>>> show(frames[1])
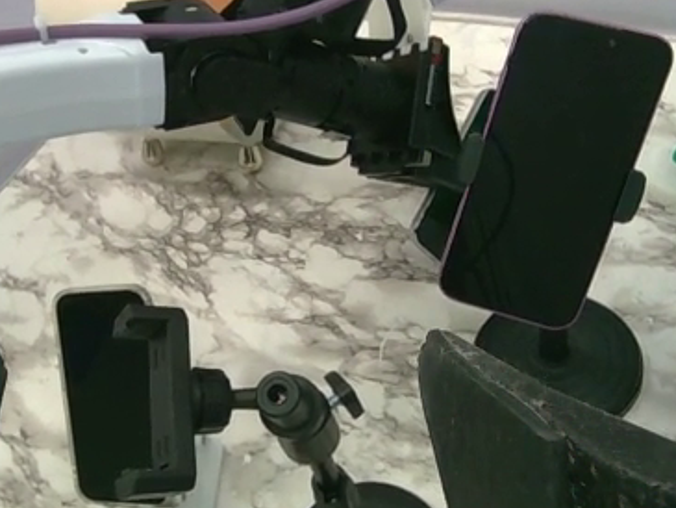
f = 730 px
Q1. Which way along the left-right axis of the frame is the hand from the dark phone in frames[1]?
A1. right

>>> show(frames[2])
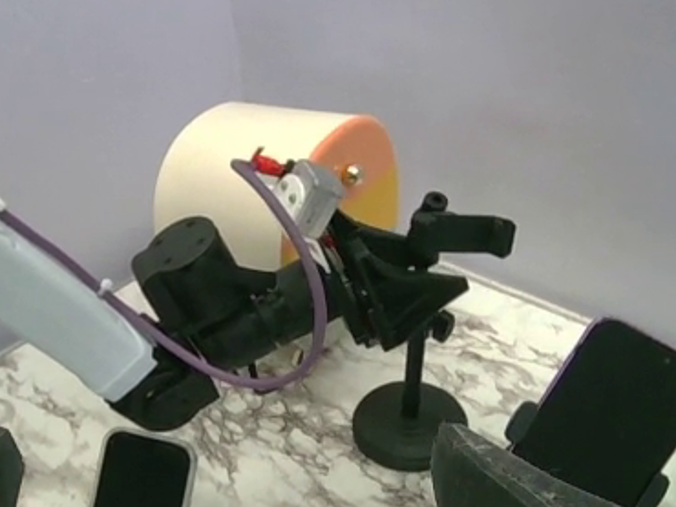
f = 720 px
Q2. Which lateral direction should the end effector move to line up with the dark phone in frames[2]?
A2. right

